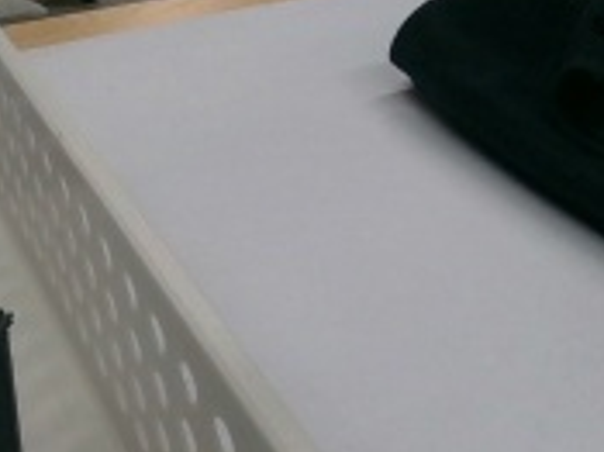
Q: Which one is more in the foreground, the point at (67, 329) or the point at (215, 229)?
A: point at (67, 329)
Q: Which one is more in the foreground, the point at (522, 194) or the point at (136, 253)?
A: point at (136, 253)
Q: Which one is more in the foreground, the point at (132, 353) or the point at (481, 188)?
A: point at (132, 353)
Q: How far is the point at (132, 429) from where the picture was taken in centimetres? Digits only.
A: 19
Q: how far between the point at (522, 194) and the point at (132, 353)
In centimetres, please. Digits only.
A: 21
